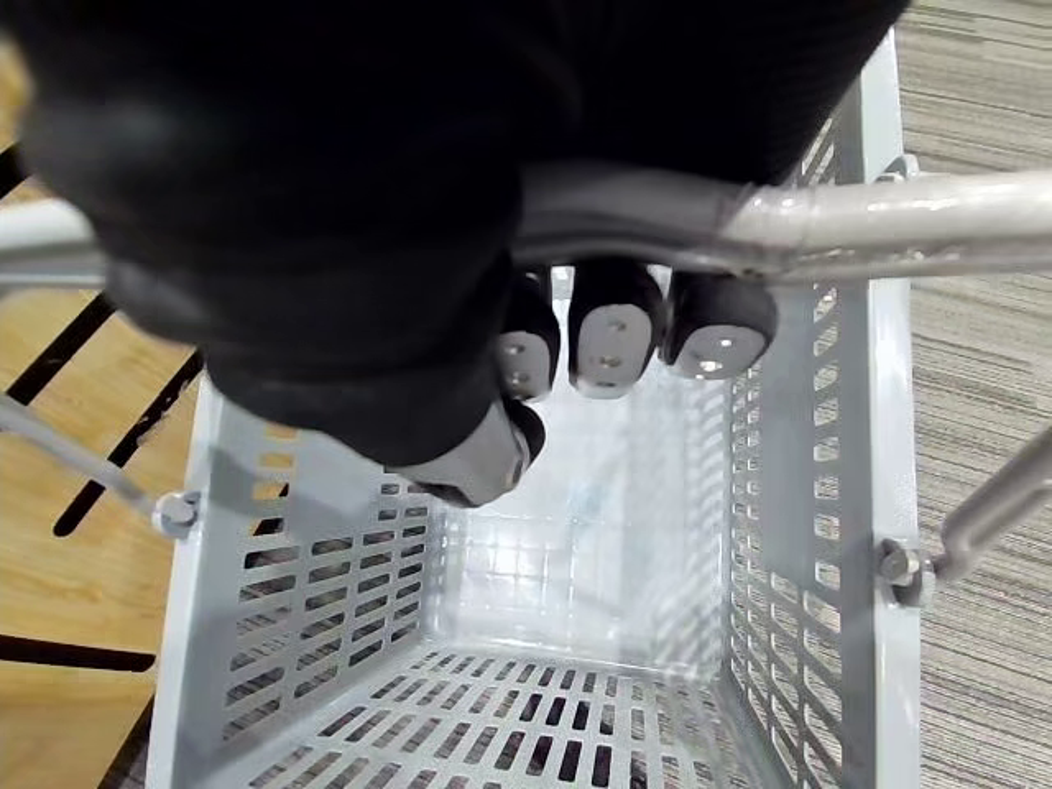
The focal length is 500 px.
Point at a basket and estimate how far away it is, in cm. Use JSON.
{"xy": [666, 615], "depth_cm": 35.8}
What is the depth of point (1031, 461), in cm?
13.0
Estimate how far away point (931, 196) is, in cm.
6.2
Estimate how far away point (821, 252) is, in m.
0.07
